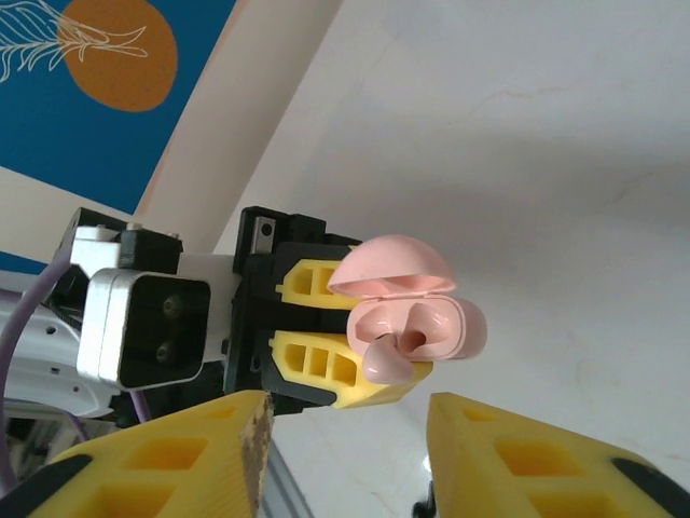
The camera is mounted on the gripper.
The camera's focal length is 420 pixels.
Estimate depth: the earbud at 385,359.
13.5 cm.

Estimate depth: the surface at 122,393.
43.0 cm.

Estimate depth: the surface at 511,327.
30.1 cm.

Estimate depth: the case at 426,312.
14.3 cm.

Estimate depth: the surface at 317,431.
40.9 cm.

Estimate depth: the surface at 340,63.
62.3 cm.

